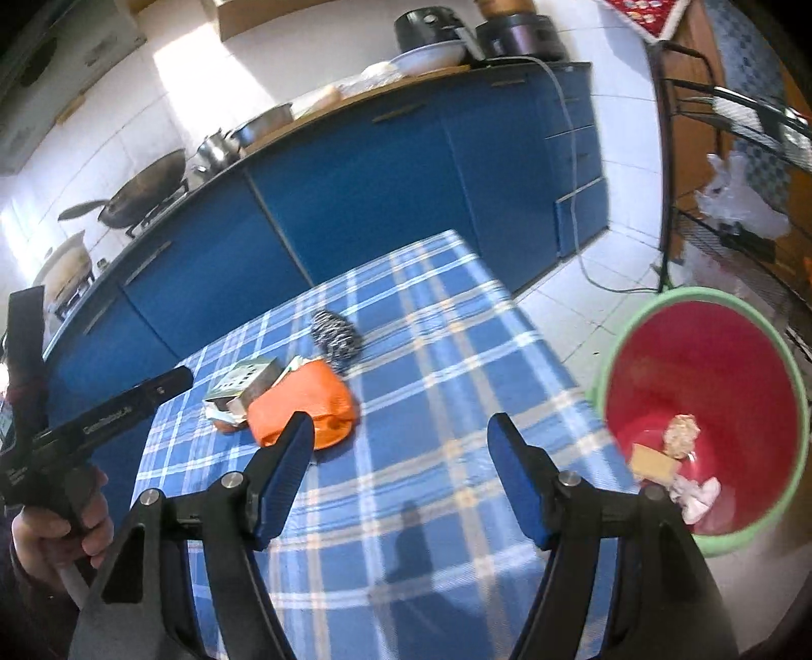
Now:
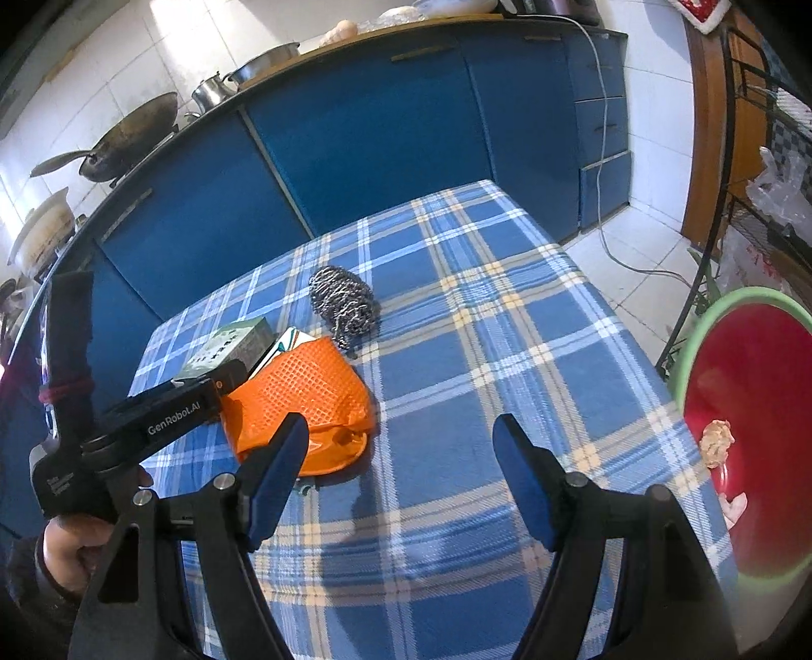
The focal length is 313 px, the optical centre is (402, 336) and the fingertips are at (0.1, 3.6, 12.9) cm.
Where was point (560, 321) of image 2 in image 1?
[489, 338]
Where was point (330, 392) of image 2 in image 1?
[325, 394]
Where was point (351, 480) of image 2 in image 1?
[340, 456]
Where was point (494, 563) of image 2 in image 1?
[437, 503]
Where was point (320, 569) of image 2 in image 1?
[317, 521]
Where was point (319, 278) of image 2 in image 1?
[317, 319]
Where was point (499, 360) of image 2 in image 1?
[444, 369]
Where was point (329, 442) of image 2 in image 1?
[324, 427]
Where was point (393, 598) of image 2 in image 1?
[368, 534]
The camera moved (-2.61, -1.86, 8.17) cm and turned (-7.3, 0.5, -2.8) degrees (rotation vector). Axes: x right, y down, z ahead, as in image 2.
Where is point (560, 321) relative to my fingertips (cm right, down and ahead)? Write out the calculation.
Same point in image 1: (489, 338)
Lens distortion: too large to triangulate
Depth: about 18.0 cm
Right of the camera: about 10.0 cm
Down from the camera: about -0.9 cm
Offset = (right, down, depth) - fingertips = (10.0, -0.9, 18.0) - (0.1, 3.6, 12.9) = (9.9, -4.5, 5.1) cm
Between the fingers? no
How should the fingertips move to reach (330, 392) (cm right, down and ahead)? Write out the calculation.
Same point in image 1: (325, 394)
Lens distortion: small
Without the rotation = (325, 394) rotated by (7.3, -0.5, 2.8) degrees = (321, 350)
Parallax in y = 350 - 392 = -42 px
Pixels from centre = 350 - 336 = 14 px
Depth = (focal length * move down - pixels from centre * move ahead) / parallax = (313 * (-1.86) - 14 * 8.17) / (-42) = (-582.18 - 114.38) / (-42) = -696.56 / (-42) = 16.6 cm
Right of the camera: about -3.9 cm
Down from the camera: about 3.1 cm
Offset = (right, down, depth) - fingertips = (-3.9, 3.1, 16.6) - (0.1, 3.6, 12.9) = (-4.0, -0.5, 3.7) cm
Between the fingers? no
